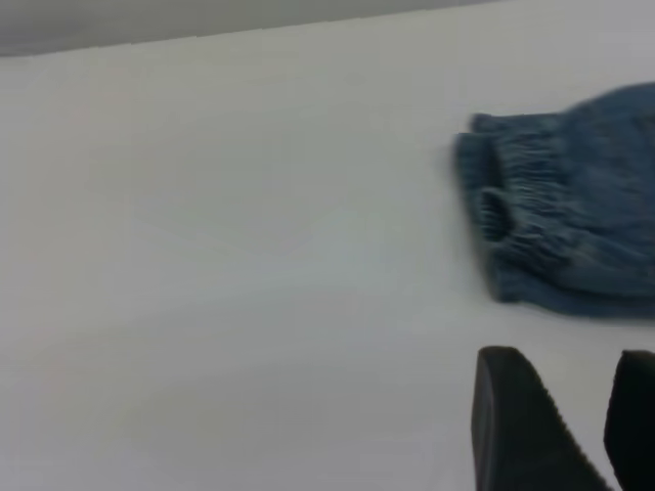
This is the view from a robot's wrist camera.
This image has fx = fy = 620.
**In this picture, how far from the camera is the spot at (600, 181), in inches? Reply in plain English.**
The spot at (600, 181) appears at a camera distance of 21.1 inches.

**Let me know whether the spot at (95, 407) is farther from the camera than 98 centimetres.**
No.

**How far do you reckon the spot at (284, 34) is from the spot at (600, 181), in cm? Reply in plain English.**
The direct distance between the spot at (284, 34) and the spot at (600, 181) works out to 36.6 centimetres.

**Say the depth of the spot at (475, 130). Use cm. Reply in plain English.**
Seen from the camera, the spot at (475, 130) lies at a depth of 59.3 centimetres.

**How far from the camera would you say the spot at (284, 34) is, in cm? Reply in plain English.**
The range from the camera to the spot at (284, 34) is 68.9 centimetres.

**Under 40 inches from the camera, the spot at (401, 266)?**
Yes.

